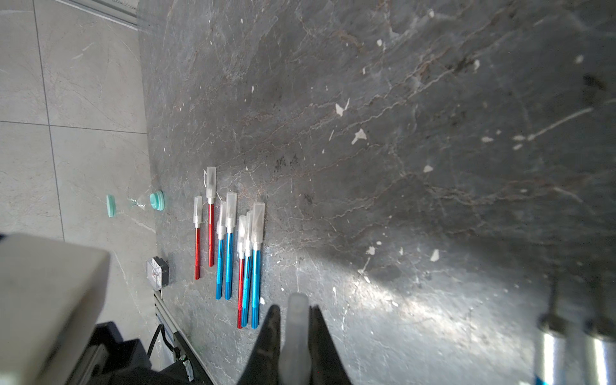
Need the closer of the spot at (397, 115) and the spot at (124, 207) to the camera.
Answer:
The spot at (397, 115), by the look of it.
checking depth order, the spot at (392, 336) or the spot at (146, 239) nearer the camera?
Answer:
Pretty sure it's the spot at (392, 336).
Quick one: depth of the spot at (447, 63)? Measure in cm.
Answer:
Roughly 10.9 cm from the viewpoint.
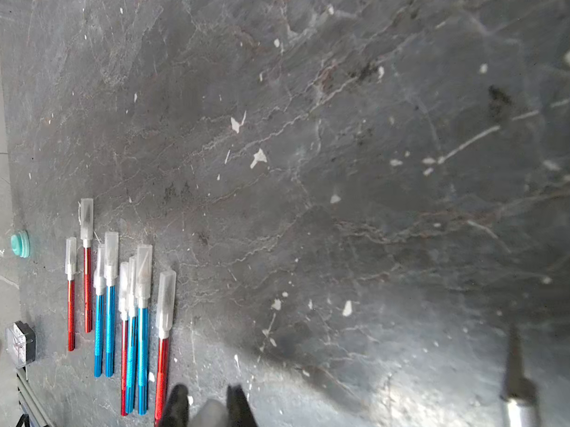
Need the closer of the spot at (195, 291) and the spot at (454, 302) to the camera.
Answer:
The spot at (454, 302), by the look of it.
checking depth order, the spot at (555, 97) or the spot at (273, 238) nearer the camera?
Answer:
Pretty sure it's the spot at (555, 97).
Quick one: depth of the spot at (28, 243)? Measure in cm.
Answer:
Roughly 43.6 cm from the viewpoint.
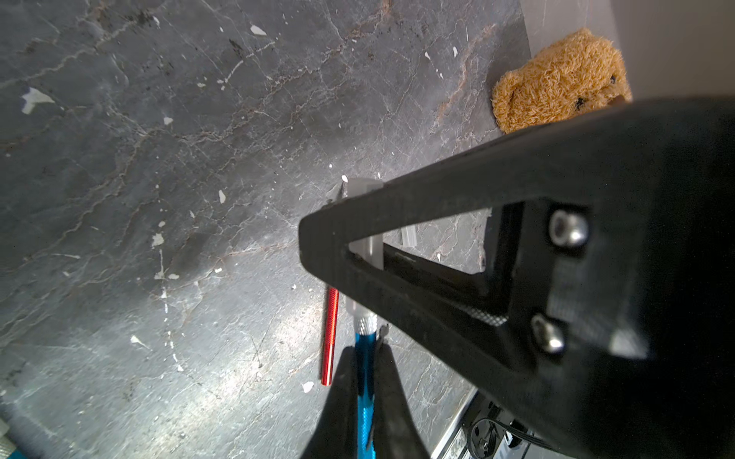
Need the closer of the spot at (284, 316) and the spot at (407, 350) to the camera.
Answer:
The spot at (284, 316), by the look of it.
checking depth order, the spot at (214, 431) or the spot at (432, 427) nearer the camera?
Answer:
Pretty sure it's the spot at (214, 431).
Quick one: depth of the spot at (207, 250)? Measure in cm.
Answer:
Roughly 14.7 cm from the viewpoint.
